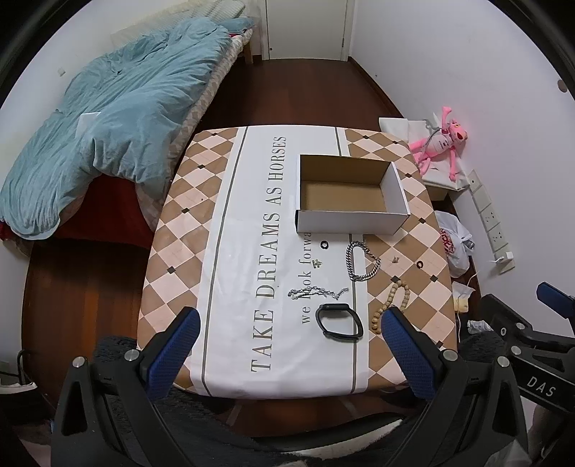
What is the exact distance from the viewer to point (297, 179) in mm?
331

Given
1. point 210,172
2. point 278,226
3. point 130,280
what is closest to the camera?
point 278,226

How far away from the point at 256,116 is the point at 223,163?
3.348 feet

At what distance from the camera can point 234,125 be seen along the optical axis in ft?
3.932

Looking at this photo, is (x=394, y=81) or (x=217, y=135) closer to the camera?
(x=217, y=135)

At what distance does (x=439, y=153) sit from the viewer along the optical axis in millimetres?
759

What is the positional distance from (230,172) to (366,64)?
1.992 m

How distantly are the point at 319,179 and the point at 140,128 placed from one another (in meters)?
0.414

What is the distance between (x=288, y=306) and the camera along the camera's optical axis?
0.321 meters

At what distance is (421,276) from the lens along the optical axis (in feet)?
1.097

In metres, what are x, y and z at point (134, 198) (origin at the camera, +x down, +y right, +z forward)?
(-0.116, -0.393, 0.456)

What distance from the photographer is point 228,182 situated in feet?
1.383

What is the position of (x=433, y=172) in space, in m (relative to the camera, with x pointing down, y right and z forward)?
(-0.306, 0.631, 0.767)

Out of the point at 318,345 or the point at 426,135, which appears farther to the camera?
the point at 426,135

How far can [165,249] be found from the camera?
0.360 meters

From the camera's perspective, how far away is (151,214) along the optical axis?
48.8 cm

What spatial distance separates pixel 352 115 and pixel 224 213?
1291 mm

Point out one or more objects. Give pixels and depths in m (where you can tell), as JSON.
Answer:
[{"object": "tablecloth", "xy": [237, 252], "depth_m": 0.358}, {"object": "black band", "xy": [339, 320]}]
